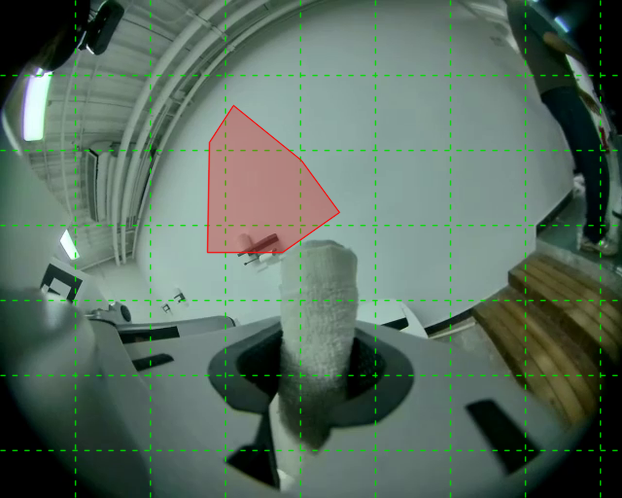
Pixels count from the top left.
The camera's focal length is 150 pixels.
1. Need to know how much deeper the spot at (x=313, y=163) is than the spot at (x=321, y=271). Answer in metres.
0.624
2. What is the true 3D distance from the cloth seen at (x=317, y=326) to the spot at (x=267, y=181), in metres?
0.878
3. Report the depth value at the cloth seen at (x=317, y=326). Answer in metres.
0.071
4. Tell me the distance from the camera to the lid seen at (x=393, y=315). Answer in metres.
0.538
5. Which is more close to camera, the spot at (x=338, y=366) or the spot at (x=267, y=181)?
spot at (x=338, y=366)
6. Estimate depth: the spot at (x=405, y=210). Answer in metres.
0.633
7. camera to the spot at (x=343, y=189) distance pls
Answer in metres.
0.693
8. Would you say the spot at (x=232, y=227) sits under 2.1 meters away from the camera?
Yes.
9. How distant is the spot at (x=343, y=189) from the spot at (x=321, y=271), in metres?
0.704
